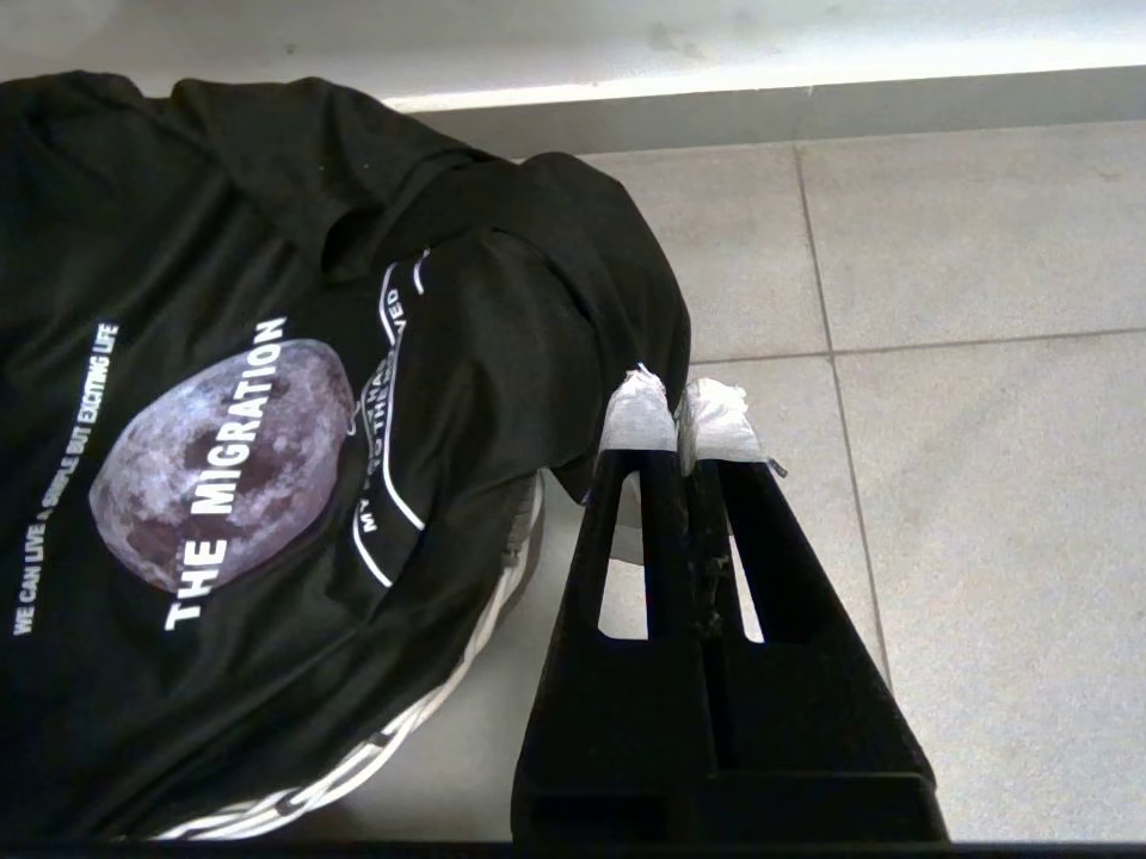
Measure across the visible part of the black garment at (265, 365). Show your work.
Real span: about 31.2 cm
Opposite edges: (265, 85), (265, 792)
Span in the image = 792 - 85 = 707 px
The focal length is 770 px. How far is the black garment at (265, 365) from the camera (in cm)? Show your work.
Depth = focal length * real span / span in the image = 770 * 31.2 / 707 = 34.0 cm
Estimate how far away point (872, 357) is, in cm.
69.2
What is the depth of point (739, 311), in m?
0.709
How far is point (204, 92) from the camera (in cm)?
36.7
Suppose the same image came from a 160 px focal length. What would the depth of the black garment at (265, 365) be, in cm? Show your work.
Depth = focal length * real span / span in the image = 160 * 31.2 / 707 = 7.1 cm
